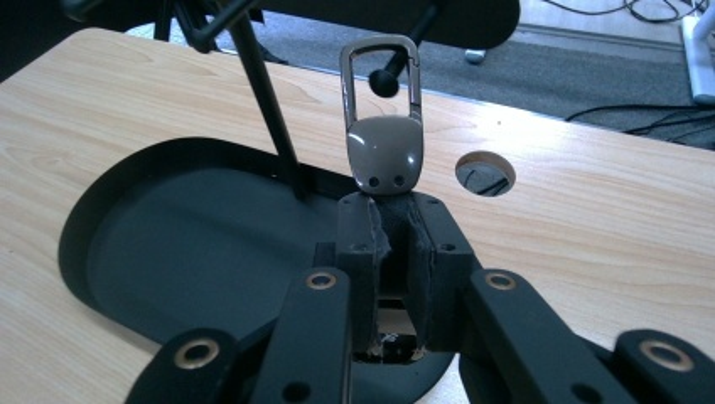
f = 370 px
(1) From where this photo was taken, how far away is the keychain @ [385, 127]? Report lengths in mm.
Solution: approximately 112 mm
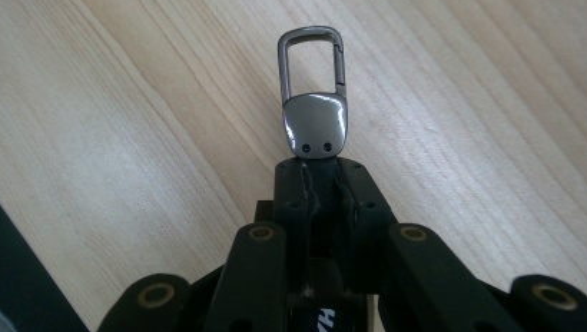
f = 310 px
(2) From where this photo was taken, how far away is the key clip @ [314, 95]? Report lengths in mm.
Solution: approximately 88 mm
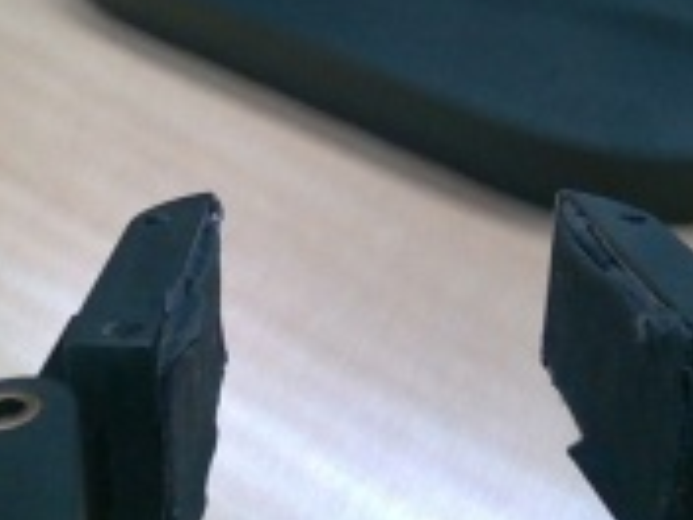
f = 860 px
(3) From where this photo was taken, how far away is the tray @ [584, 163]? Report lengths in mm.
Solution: approximately 215 mm
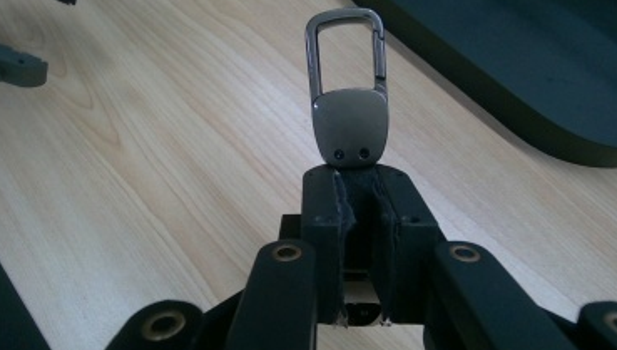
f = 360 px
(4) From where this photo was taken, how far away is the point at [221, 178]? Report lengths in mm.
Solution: approximately 241 mm
